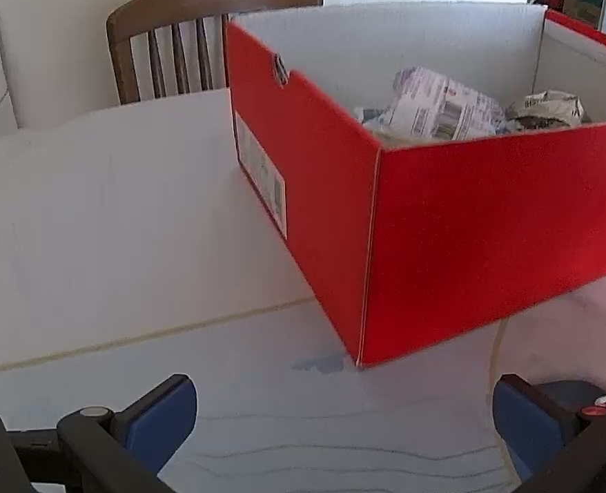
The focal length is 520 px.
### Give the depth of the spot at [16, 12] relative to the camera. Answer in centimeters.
88 centimeters

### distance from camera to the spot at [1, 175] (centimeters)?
38 centimeters

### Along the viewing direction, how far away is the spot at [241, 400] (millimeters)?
215 millimeters

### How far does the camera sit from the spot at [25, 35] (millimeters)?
914 millimeters

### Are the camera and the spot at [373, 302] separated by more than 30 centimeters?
Nope

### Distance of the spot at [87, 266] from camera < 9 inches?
Nope

